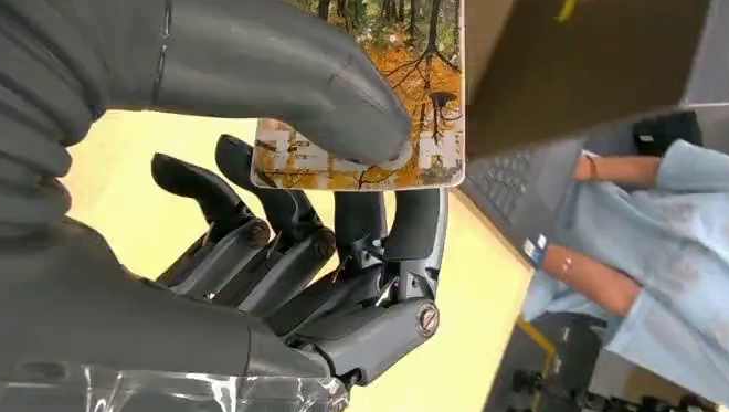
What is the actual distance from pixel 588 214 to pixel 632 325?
0.229 metres

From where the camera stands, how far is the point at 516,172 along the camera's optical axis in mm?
573

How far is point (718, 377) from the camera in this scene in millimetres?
759

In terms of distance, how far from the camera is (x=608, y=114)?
31.4 centimetres

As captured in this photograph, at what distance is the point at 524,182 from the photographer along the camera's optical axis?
591mm

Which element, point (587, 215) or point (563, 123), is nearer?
point (563, 123)

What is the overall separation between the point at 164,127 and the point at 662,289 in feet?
2.742

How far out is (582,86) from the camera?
357 mm

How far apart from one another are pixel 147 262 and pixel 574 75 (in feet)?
1.114

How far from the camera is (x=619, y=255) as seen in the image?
87.5 cm

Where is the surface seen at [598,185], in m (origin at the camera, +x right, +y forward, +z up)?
(0.480, 0.949, 0.043)

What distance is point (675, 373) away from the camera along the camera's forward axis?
0.803 meters

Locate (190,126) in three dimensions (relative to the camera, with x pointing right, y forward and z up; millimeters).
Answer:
(-110, 313, 51)

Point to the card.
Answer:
(382, 69)

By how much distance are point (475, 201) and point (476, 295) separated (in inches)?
4.56

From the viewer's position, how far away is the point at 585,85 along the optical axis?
13.96 inches
